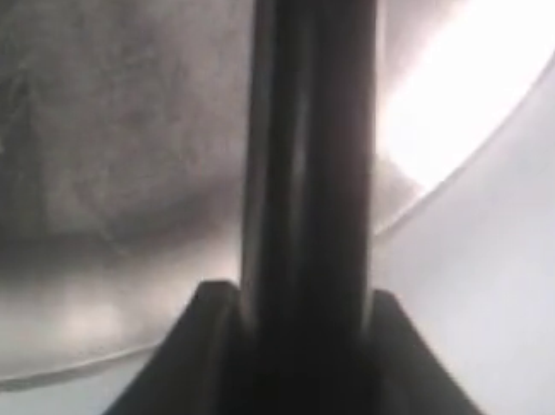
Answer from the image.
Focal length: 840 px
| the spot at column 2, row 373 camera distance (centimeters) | 18.2 |
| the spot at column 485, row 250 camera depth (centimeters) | 21.6 |
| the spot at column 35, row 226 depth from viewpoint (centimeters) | 17.5 |
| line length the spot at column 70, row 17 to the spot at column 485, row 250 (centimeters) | 11.7 |
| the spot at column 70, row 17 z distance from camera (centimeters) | 16.6 |
